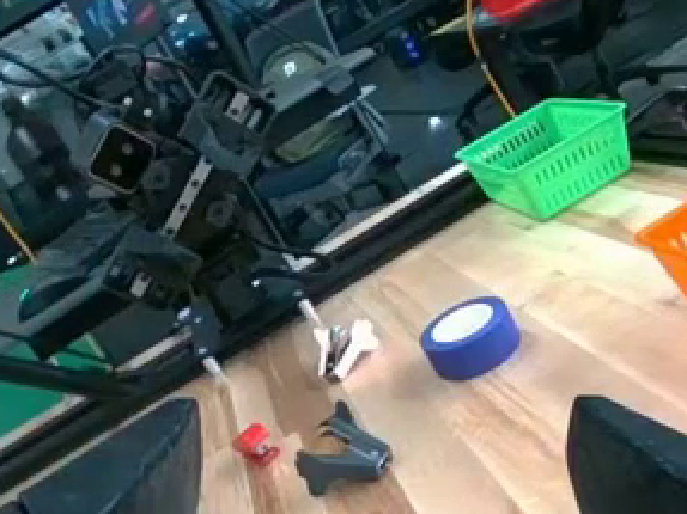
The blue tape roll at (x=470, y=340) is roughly 6.0cm across.
